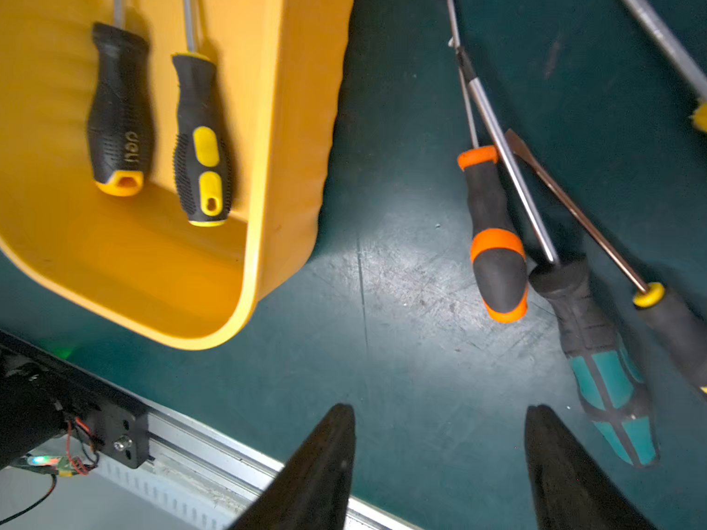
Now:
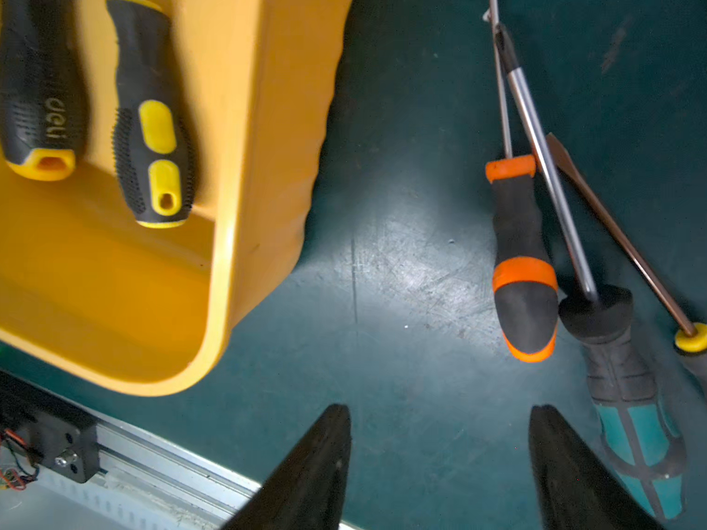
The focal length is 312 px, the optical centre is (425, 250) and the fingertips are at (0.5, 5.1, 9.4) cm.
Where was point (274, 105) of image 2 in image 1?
[290, 116]
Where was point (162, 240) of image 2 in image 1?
[208, 241]
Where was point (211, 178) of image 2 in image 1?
[245, 187]
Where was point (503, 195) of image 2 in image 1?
[472, 178]
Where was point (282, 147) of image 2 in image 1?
[297, 149]
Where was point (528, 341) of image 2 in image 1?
[502, 301]
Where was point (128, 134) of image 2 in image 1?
[185, 152]
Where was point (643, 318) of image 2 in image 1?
[605, 281]
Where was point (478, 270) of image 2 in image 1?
[461, 250]
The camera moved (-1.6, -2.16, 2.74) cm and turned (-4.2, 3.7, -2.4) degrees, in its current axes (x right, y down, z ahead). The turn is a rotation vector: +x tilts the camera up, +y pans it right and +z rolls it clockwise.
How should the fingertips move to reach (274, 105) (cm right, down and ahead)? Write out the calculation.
Same point in image 1: (290, 116)
Lens distortion: small, but non-square pixels can throw off triangulation
Depth by eye ≈ 8.6 cm
Right of the camera ≈ -4.2 cm
Down from the camera ≈ -3.7 cm
Offset = (right, down, depth) - fingertips = (-4.2, -3.7, 8.6) - (0.5, 5.1, 9.4) = (-4.7, -8.8, -0.8) cm
Between the fingers? no
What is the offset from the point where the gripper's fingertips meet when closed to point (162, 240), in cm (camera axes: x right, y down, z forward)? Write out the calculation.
Same point in image 1: (208, 241)
Lens distortion: small
Without the rotation = (208, 241) rotated by (4.2, -3.7, 2.4) degrees = (176, 207)
Parallax in y = 207 - 240 = -33 px
Pixels from centre = 207 - 250 = -43 px
Depth = (focal length · move down - pixels from centre · move ahead) / parallax = (312 · (-2.16) - (-43) · 2.74) / (-33) = (-673.92 - (-117.82)) / (-33) = -556.1 / (-33) = 16.9 cm
Right of the camera = (x - centre x) · depth / focal length = (162 - 425) · 16.9 / 312 = -14.2 cm
Down from the camera = (y - centre y) · depth / focal length = (240 - 250) · 16.9 / 312 = -0.5 cm
Offset = (right, down, depth) - fingertips = (-14.2, -0.5, 16.9) - (0.5, 5.1, 9.4) = (-14.7, -5.6, 7.5) cm
Between the fingers? no
